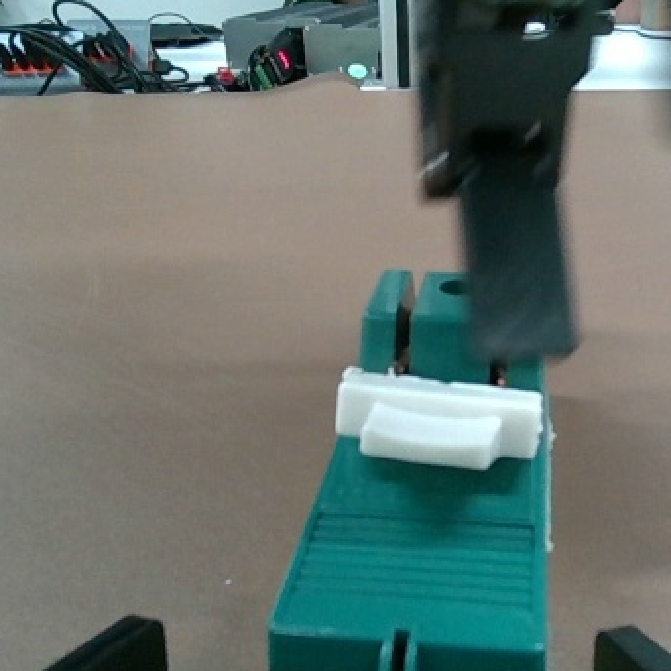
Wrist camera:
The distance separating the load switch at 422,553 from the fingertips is 4.6 centimetres.
